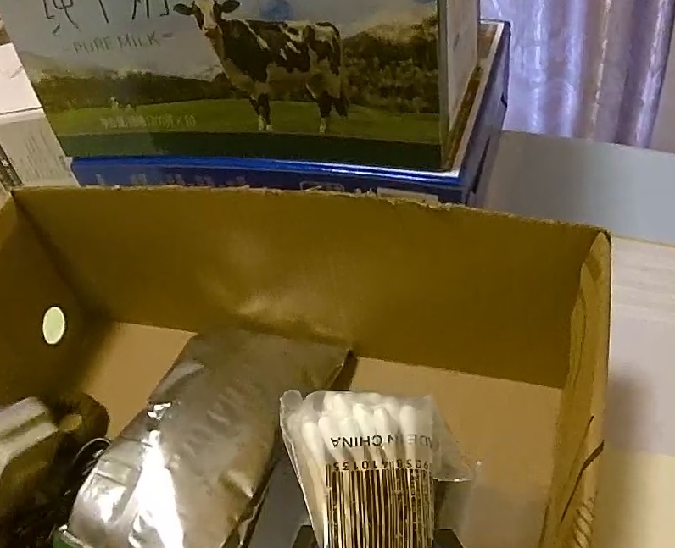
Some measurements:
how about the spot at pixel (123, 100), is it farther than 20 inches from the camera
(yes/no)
No.
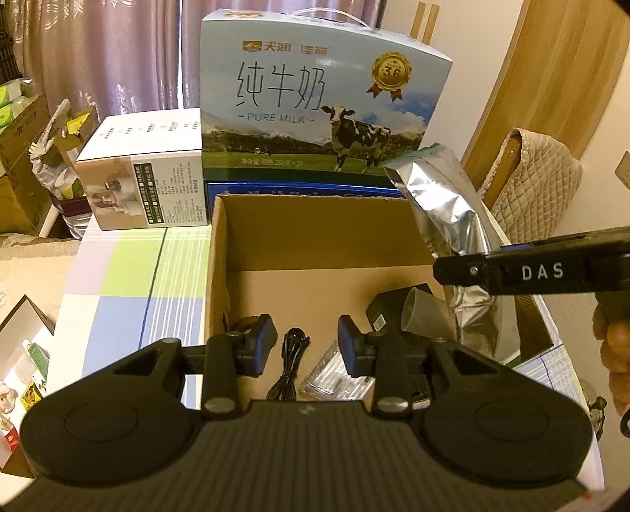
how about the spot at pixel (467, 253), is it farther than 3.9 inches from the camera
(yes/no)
Yes.
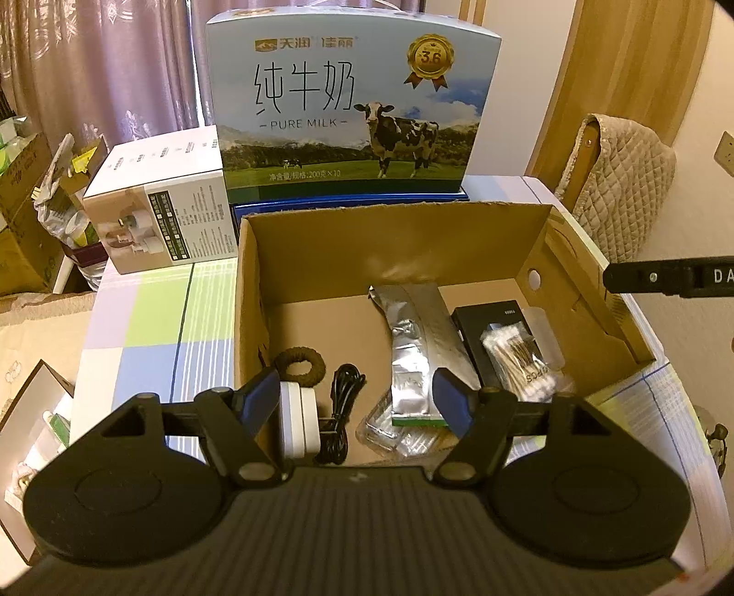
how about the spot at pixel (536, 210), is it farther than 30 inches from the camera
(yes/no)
No.
